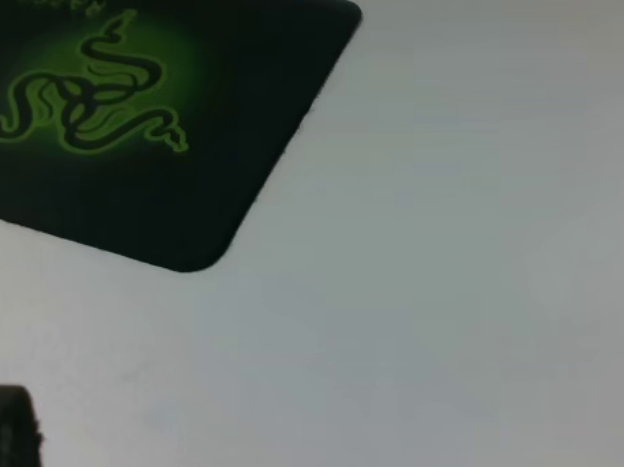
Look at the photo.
### Quick one: depth of the point at [124, 187]?
a. 0.248 m
b. 0.941 m
c. 0.483 m
c

### How far back from the lens is the point at [522, 271]?
a. 0.903 m
b. 0.420 m
b

### quick q: the point at [252, 323] farther from cam than the point at [582, 60]?
a. No
b. Yes
a

### For the log: distance between the point at [522, 271] and the point at [91, 300]?
a. 0.227 m
b. 0.109 m
a

